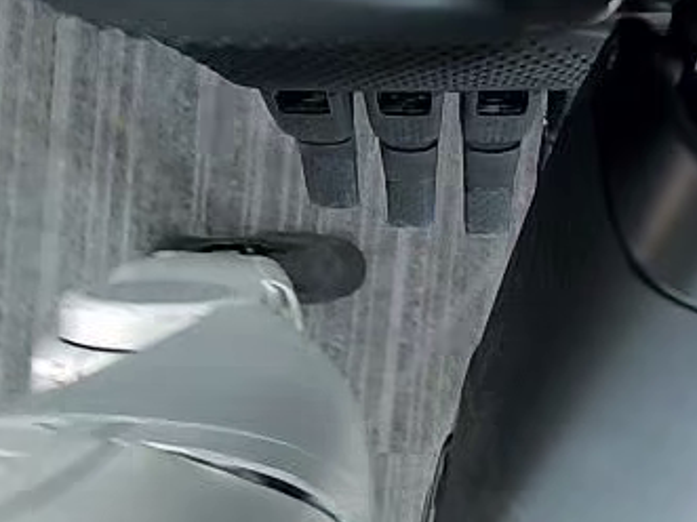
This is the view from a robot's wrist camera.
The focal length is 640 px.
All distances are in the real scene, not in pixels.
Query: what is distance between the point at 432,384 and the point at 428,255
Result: about 0.135 m
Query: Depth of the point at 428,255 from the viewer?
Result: about 0.637 m
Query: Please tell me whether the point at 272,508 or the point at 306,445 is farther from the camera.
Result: the point at 306,445
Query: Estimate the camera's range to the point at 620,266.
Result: about 0.060 m
